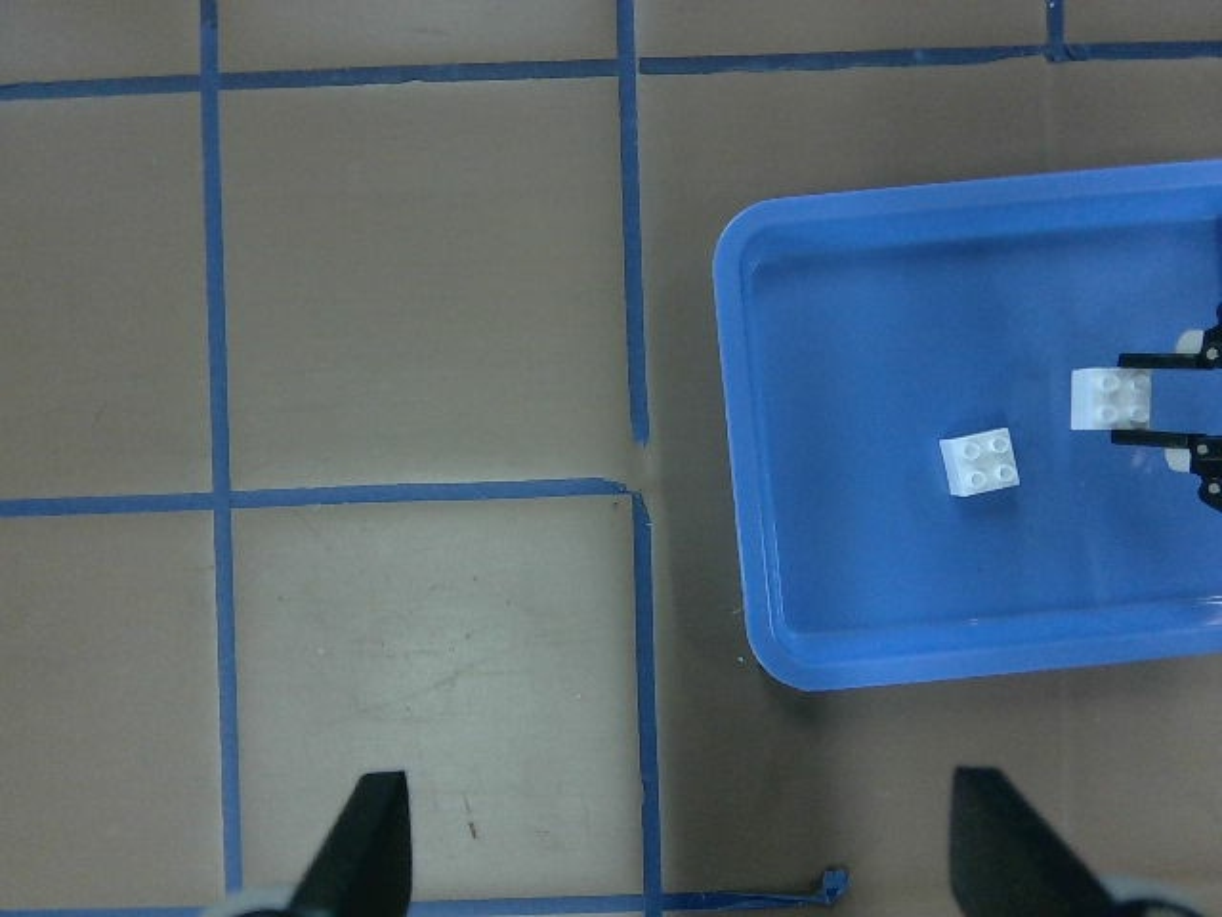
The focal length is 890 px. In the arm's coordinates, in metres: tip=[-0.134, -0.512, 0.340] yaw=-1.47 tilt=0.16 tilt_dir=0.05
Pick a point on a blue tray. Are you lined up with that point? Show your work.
Blue tray: at (898, 319)
Going straight down, the gripper lands at: (640, 589)
Error right in the picture ≈ 0.152 m
Error up in the picture ≈ 0.151 m
Picture right, in the arm's axes = (cos(yaw), sin(yaw)) = (cos(-1.47), sin(-1.47)) = (0.101, -0.995)
Picture up, in the arm's axes = (-sin(yaw), cos(yaw)) = (0.995, 0.101)
Move = error right * picture right + error up * picture up = 0.152 * (0.101, -0.995) + 0.151 * (0.995, 0.101) = (0.166, -0.136) m
Goal = tip + move = (-0.134, -0.512) + (0.166, -0.136) = (0.032, -0.648) m
Distance to move = sqrt(0.166^2 + (-0.136)^2) = 0.215 m
Lined up (within 0.02 m)? 0.215 >= 0.02, so no
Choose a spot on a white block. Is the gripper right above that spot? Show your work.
White block: at (982, 463)
Going straight down, the gripper lands at: (640, 589)
Error right in the picture ≈ 0.190 m
Error up in the picture ≈ 0.067 m
Picture right, in the arm's axes = (cos(yaw), sin(yaw)) = (cos(-1.47), sin(-1.47)) = (0.101, -0.995)
Picture up, in the arm's axes = (-sin(yaw), cos(yaw)) = (0.995, 0.101)
Move = error right * picture right + error up * picture up = 0.190 * (0.101, -0.995) + 0.067 * (0.995, 0.101) = (0.086, -0.182) m
Goal = tip + move = (-0.134, -0.512) + (0.086, -0.182) = (-0.048, -0.694) m
Distance to move = sqrt(0.086^2 + (-0.182)^2) = 0.201 m
Lined up (within 0.02 m)? 0.201 >= 0.02, so no
